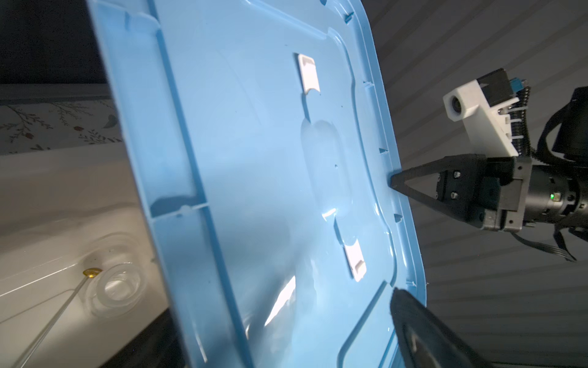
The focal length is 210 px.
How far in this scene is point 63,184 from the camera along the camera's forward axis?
0.13 meters

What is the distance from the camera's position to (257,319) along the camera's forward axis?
9.6 centimetres

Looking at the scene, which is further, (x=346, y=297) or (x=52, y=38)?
(x=52, y=38)

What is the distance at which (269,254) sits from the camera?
0.352ft

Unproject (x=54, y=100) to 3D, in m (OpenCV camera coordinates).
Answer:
(-0.317, -0.104, 0.273)

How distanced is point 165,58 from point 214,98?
0.072 ft

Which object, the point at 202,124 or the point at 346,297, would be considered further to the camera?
the point at 346,297

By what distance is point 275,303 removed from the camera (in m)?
0.11

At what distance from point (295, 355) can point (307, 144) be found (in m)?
0.12

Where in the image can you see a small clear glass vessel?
(117,288)

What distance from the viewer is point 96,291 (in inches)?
8.61

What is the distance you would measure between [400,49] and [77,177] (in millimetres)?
563

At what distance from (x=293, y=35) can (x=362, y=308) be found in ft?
0.67

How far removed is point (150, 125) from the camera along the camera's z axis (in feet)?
0.24

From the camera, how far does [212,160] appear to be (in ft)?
0.29

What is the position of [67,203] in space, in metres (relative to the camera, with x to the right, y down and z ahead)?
(-0.160, 0.012, 0.145)

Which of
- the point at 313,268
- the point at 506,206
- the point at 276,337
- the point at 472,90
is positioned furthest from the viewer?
the point at 472,90

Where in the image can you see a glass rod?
(47, 328)

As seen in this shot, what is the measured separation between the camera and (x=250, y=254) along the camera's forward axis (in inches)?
3.83
